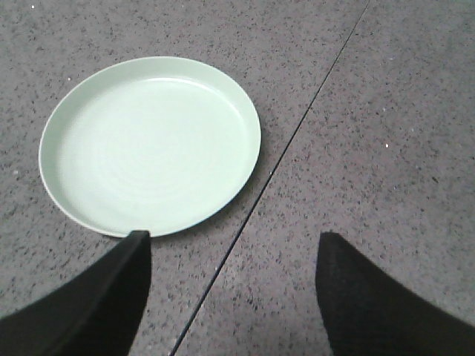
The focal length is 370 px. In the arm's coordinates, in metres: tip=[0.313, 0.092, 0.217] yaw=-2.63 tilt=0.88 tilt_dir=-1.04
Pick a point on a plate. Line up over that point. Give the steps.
Plate: at (149, 146)
Spot straight below the gripper: (234, 317)
Offset right in the image ≈ -0.077 m
Offset up in the image ≈ 0.139 m
Image right, in the arm's axes = (cos(yaw), sin(yaw)) = (cos(-2.63), sin(-2.63)) = (-0.872, -0.490)
Image up, in the arm's axes = (-sin(yaw), cos(yaw)) = (0.490, -0.872)
Move = offset right × image right + offset up × image up = -0.077 × (-0.872, -0.490) + 0.139 × (0.490, -0.872) = (0.135, -0.083) m
Target = tip + move = (0.313, 0.092) + (0.135, -0.083) = (0.448, 0.009) m
Distance to move = √(0.135² + (-0.083)²) = 0.158 m
Lined up before moving (within 0.02 m)? 0.158 ≥ 0.02, so no
